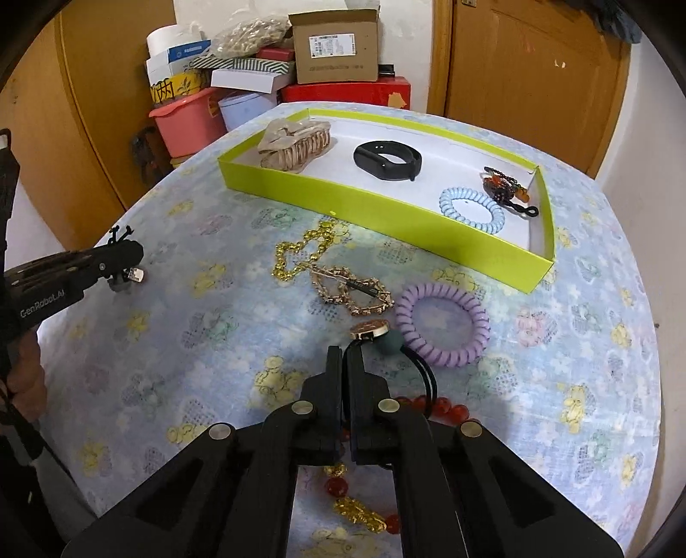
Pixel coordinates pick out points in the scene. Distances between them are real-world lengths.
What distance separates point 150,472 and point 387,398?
13.5 cm

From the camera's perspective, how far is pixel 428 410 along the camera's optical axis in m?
0.11

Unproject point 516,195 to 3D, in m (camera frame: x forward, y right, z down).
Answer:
(0.200, 0.165, -0.089)

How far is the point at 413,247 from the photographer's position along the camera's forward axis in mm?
169

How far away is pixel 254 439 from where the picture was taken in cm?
6.6

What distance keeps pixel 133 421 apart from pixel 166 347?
2.11 inches

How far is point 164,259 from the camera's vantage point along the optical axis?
177 mm

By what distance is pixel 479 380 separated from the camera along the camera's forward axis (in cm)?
11.7

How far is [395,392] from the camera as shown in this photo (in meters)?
0.12

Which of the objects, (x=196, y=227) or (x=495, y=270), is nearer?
(x=495, y=270)

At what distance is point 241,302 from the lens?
0.15 meters

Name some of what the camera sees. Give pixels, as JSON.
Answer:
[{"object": "black hair tie", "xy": [422, 368]}, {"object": "brown door", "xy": [532, 56]}]

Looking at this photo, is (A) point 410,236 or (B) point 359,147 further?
(B) point 359,147

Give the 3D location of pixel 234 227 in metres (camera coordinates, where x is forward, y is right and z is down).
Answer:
(0.192, -0.085, -0.048)

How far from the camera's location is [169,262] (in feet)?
0.57

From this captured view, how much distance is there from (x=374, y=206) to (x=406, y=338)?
0.276 ft

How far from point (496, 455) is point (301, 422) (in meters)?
0.06
